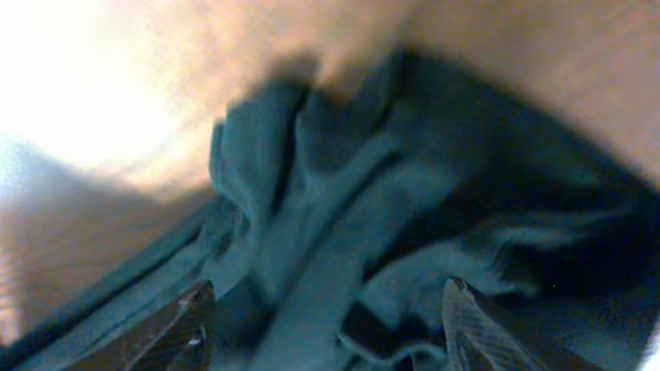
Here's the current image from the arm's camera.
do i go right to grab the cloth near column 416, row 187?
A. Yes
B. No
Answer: A
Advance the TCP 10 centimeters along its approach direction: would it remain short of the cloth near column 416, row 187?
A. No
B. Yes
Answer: A
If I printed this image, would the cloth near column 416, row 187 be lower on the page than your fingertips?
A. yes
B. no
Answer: B
